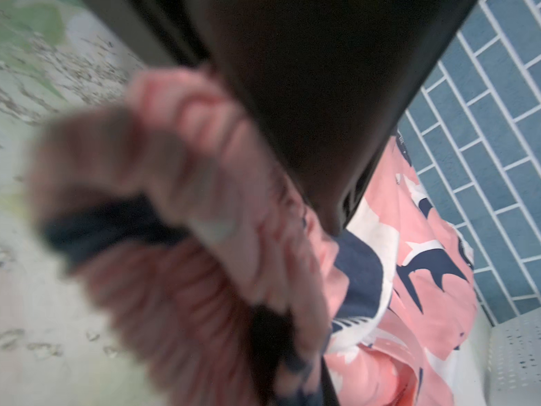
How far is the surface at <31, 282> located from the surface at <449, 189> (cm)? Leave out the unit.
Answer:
57.9
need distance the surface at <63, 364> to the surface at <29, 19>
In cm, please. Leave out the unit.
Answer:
16.1
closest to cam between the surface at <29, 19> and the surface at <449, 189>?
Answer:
surface at <29, 19>
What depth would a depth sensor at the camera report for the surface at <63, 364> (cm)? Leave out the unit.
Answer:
9.0
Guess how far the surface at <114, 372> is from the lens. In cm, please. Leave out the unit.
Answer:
9.7
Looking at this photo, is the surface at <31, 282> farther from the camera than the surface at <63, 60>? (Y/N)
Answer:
N.
